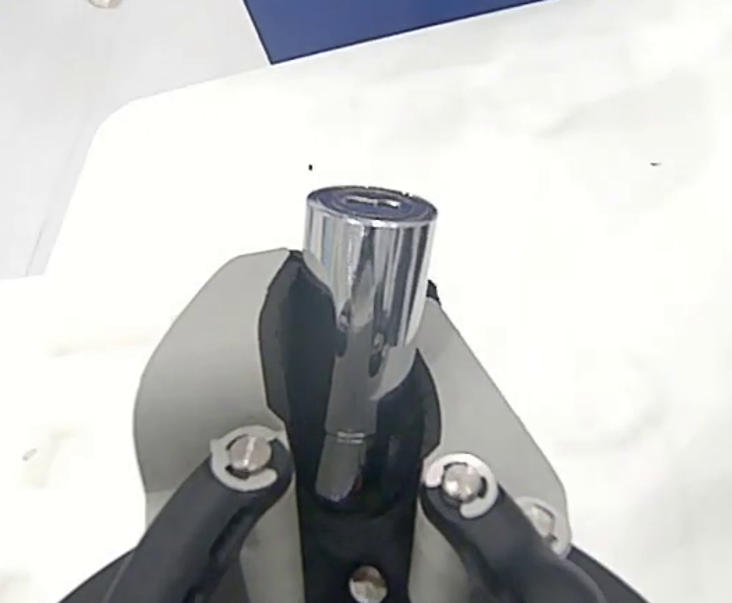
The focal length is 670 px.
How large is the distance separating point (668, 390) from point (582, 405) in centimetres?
4.7

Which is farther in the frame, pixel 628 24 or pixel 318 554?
pixel 628 24

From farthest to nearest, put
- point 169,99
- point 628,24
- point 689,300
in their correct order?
point 169,99 → point 628,24 → point 689,300

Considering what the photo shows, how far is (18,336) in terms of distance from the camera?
478mm

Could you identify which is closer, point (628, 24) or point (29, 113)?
point (628, 24)

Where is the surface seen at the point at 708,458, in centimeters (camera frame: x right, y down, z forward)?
(17.6, 8.1, 33.8)

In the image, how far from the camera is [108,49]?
2.078 meters

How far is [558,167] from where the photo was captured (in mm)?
487

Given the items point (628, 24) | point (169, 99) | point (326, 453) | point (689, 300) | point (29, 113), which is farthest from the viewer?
point (29, 113)

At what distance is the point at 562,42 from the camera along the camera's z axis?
0.571 meters

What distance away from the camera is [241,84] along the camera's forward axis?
0.664 m

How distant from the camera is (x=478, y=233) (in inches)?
18.50

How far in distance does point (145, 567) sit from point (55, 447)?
39.0 cm

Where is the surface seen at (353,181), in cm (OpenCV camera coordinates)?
(-1.0, -9.5, 53.6)

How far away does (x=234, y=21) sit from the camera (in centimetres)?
196.3

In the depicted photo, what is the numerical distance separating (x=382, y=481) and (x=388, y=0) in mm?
658

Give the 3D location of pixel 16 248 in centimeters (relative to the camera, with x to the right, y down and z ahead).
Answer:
(-86.5, -13.1, 162.7)

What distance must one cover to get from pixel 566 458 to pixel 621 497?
3.4 centimetres

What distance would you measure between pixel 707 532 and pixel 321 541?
284 millimetres

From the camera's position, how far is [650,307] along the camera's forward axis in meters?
0.400

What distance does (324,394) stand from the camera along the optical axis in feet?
0.337

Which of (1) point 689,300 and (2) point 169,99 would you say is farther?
(2) point 169,99

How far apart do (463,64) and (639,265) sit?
264 mm
